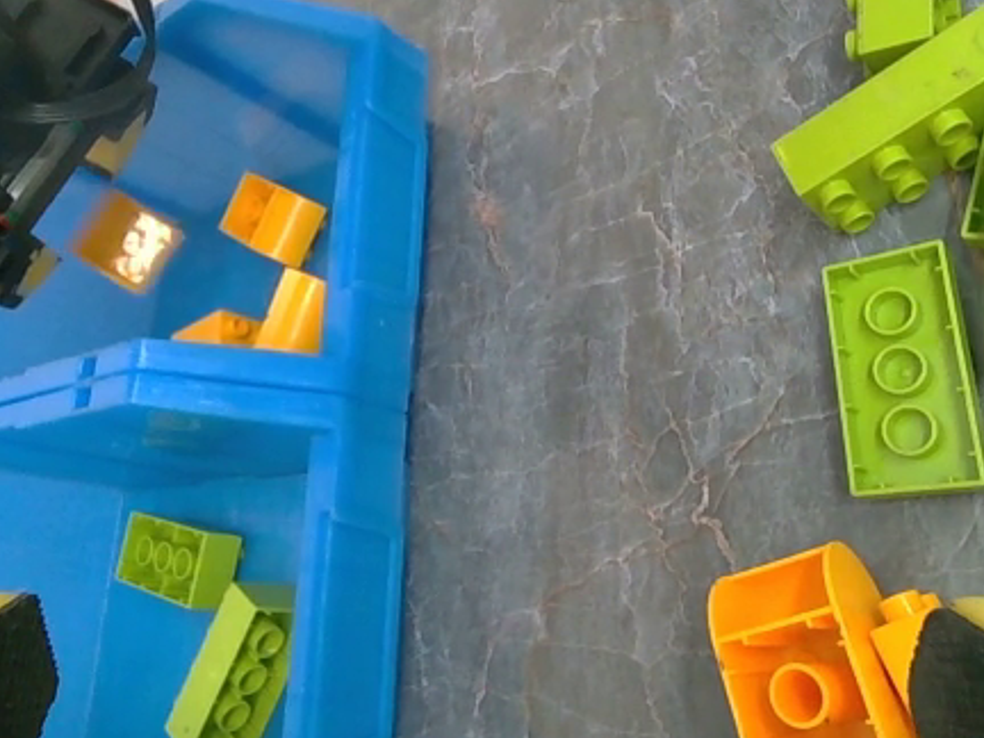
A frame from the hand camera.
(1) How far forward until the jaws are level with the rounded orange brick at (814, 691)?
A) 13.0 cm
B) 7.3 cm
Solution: B)
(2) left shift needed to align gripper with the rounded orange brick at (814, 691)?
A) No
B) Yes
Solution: A)
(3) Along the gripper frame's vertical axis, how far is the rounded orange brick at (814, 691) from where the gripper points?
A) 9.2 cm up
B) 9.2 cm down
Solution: B)
